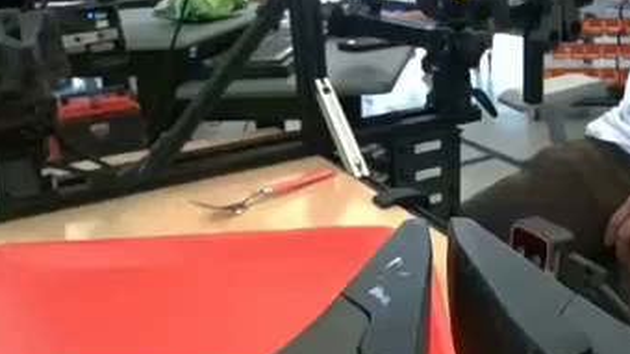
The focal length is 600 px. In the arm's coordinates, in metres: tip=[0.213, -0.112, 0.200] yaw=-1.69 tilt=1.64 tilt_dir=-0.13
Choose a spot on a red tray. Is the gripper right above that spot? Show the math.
Red tray: at (167, 301)
Where the gripper would land: below the picture
Error right in the picture ≈ -0.198 m
Error up in the picture ≈ 0.340 m
Picture right, in the arm's axes = (cos(yaw), sin(yaw)) = (cos(-1.69), sin(-1.69)) = (-0.119, -0.993)
Picture up, in the arm's axes = (-sin(yaw), cos(yaw)) = (0.993, -0.119)
Move = error right × picture right + error up × picture up = -0.198 × (-0.119, -0.993) + 0.340 × (0.993, -0.119) = (0.361, 0.156) m
Target = tip + move = (0.213, -0.112) + (0.361, 0.156) = (0.574, 0.044) m
Length of the move = √(0.361² + 0.156²) = 0.393 m
Lined up (within 0.02 m)? 0.393 ≥ 0.02, so no
